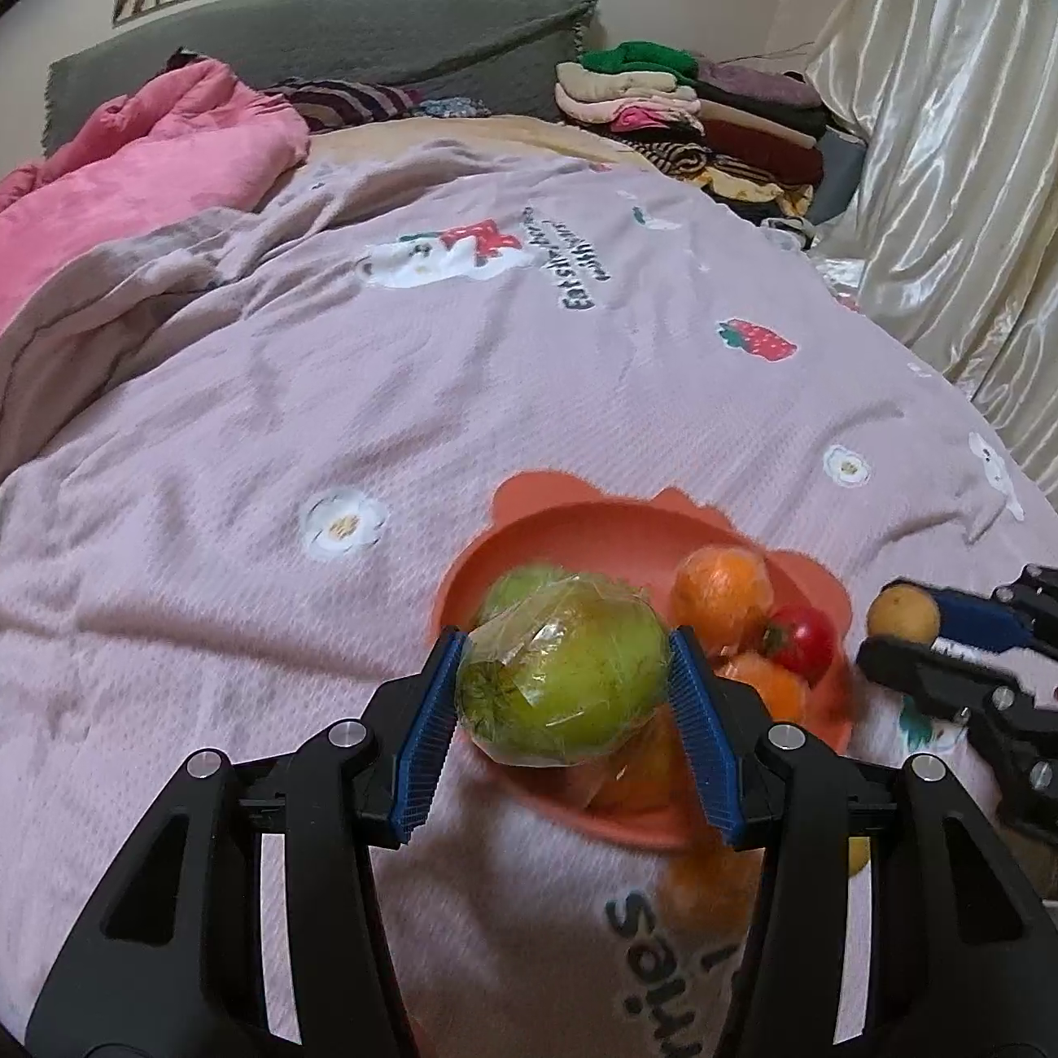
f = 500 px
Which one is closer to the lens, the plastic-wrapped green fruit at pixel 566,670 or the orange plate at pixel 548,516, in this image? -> The plastic-wrapped green fruit is closest.
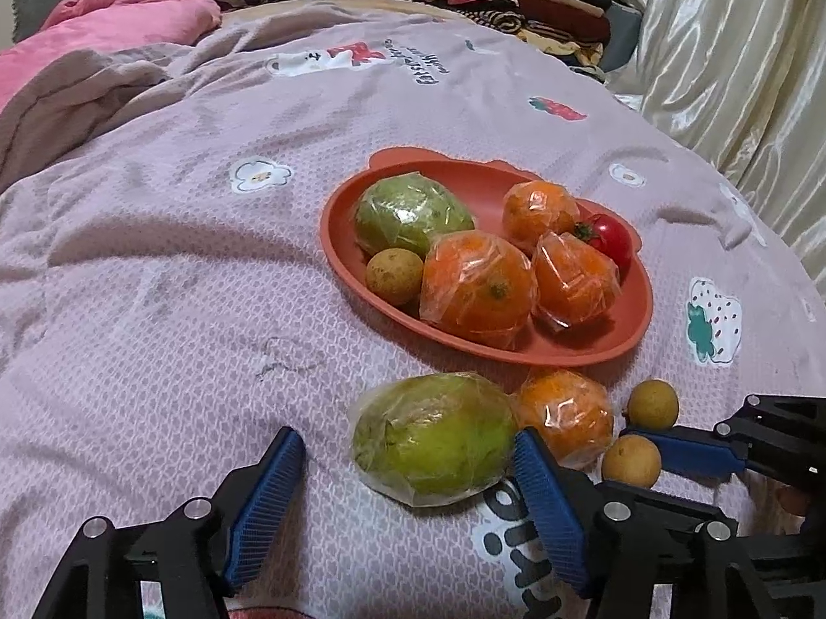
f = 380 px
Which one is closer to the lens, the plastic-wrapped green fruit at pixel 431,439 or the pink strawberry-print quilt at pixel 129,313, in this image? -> The plastic-wrapped green fruit is closest.
